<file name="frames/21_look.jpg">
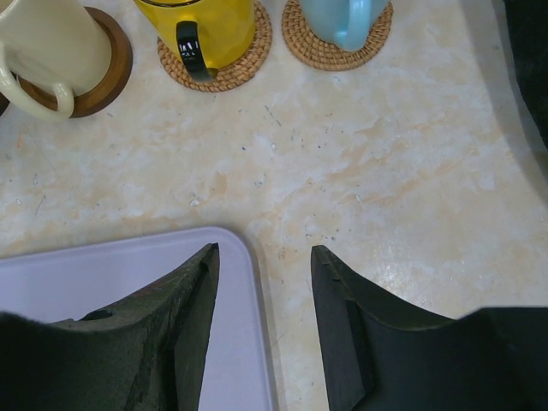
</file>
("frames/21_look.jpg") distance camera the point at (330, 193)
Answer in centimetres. 28.0 cm
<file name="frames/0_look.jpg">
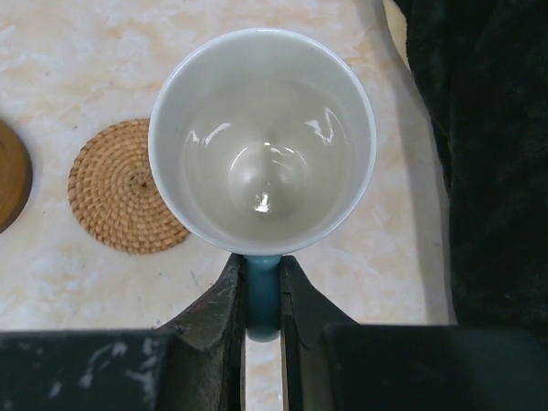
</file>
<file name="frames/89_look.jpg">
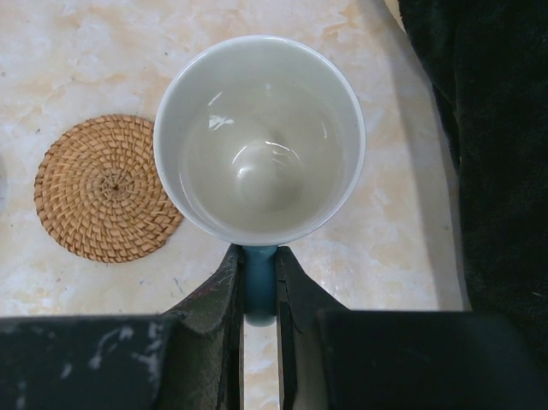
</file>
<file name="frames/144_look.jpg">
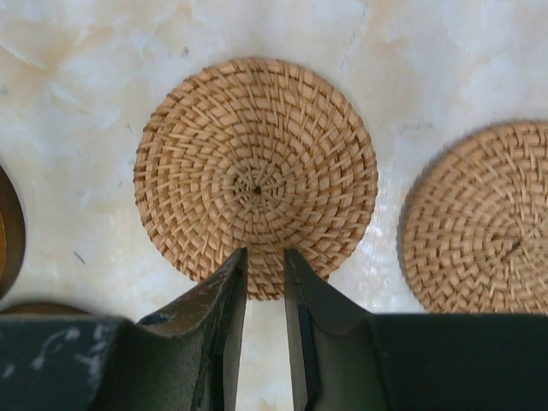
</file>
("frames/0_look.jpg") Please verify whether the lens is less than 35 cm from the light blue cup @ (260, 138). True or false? True
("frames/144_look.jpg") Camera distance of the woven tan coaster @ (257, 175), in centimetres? 14.6 cm
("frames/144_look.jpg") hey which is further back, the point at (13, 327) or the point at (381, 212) The point at (381, 212)
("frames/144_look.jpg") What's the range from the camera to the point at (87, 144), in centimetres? 15.3 cm
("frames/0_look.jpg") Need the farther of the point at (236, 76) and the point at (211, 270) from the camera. The point at (211, 270)
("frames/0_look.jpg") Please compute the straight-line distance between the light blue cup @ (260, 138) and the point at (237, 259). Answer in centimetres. 5.4 cm
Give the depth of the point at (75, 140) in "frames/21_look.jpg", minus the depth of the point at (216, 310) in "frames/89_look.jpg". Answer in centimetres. 23.1 cm
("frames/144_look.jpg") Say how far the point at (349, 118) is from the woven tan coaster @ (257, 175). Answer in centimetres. 4.5 cm
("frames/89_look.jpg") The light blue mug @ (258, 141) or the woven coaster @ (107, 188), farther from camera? The woven coaster
